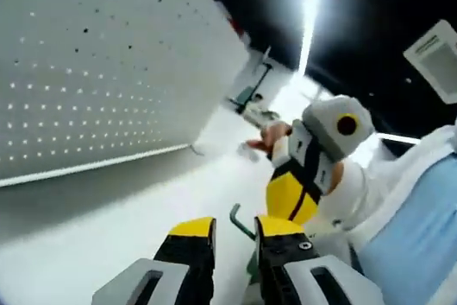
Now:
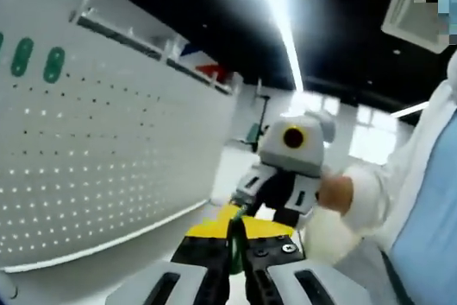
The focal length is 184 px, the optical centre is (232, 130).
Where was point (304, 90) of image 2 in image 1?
[305, 75]
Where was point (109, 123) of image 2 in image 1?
[129, 30]
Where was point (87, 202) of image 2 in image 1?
[73, 114]
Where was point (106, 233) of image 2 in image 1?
[83, 154]
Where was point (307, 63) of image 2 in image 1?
[319, 53]
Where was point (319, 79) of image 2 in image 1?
[324, 71]
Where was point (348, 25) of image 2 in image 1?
[373, 35]
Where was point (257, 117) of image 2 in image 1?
[254, 81]
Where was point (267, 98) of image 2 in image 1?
[269, 68]
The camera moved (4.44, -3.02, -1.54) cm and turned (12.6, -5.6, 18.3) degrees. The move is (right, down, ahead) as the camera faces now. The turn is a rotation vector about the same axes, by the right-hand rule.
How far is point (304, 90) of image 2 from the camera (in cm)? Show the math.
In image 1: (305, 75)
Lens distortion: too large to triangulate
Depth by eye: about 503.3 cm
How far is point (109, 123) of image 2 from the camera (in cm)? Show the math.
In image 1: (129, 30)
Lens distortion: too large to triangulate
Depth by eye: about 23.9 cm
